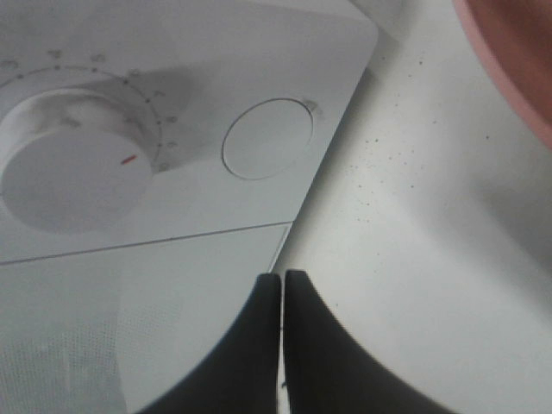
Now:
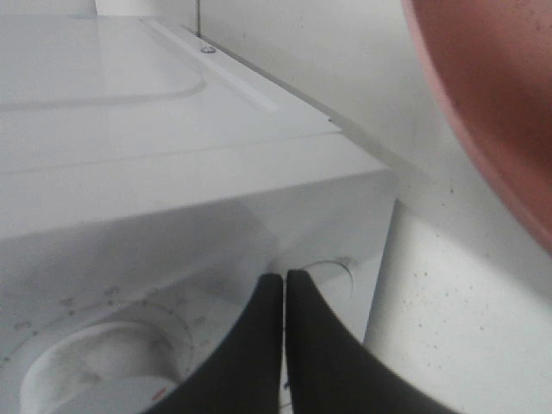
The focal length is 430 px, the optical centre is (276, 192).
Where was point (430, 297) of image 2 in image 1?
[376, 160]
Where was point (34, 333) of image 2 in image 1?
[20, 75]
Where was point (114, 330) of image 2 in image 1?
[94, 97]
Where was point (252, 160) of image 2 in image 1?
out of view
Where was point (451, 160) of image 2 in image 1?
[427, 32]
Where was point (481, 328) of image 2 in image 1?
[412, 186]
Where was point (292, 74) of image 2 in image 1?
out of view
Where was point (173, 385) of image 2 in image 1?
[143, 157]
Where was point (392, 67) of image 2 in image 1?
out of view
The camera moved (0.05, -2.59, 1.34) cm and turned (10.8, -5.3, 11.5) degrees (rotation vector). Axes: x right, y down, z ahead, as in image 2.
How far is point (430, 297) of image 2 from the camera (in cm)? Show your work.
In image 1: (376, 160)
Lens distortion: small
Without the rotation = (376, 160) rotated by (-10.8, 5.3, -11.5) degrees = (418, 217)
Shift in y = 217 − 297 = -80 px
Pixels from centre = 217 − 192 = 25 px
Depth = (focal length × move down − pixels from centre × move ahead) ÷ shift = (430 × (-2.59) − 25 × 1.34) ÷ (-80) = (-1113.7 − 33.5) ÷ (-80) = -1147.2 ÷ (-80) = 14.3 cm
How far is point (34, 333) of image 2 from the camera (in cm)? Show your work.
In image 1: (20, 75)
Lens distortion: small
Without the rotation = (20, 75) rotated by (-10.8, 5.3, -11.5) degrees = (67, 207)
Shift in y = 207 − 333 = -126 px
Pixels from centre = 207 − 192 = 15 px
Depth = (focal length × move down − pixels from centre × move ahead) ÷ shift = (430 × (-2.59) − 15 × 1.34) ÷ (-126) = (-1113.7 − 20.1) ÷ (-126) = -1133.8 ÷ (-126) = 9.0 cm
